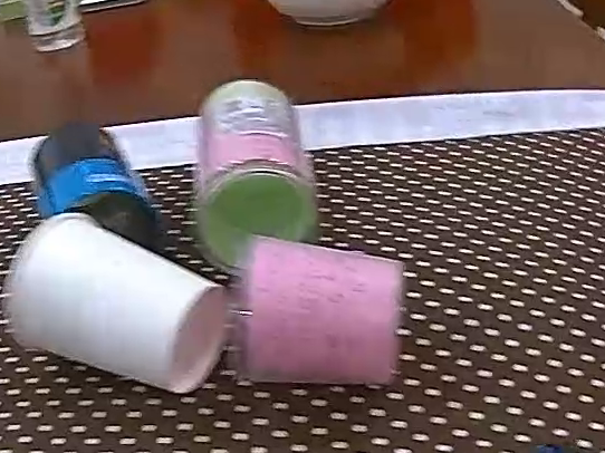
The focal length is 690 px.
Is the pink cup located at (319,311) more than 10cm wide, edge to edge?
No.
